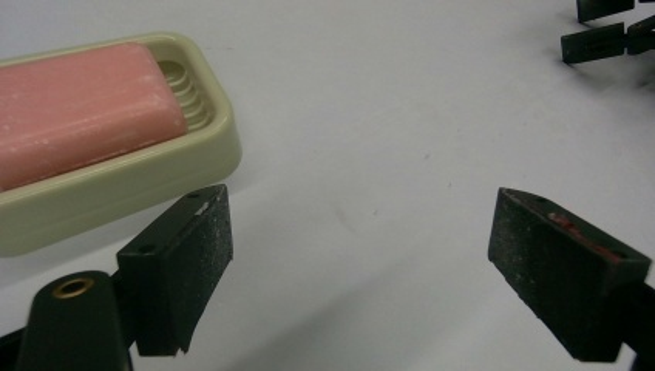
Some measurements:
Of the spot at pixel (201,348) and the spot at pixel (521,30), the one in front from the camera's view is the spot at pixel (201,348).
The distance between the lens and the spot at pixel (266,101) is 21.1 cm.
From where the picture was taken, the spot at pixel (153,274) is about 6.3 cm away.
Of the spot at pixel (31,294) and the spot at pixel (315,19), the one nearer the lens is the spot at pixel (31,294).
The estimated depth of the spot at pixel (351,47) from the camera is 25.3 cm.
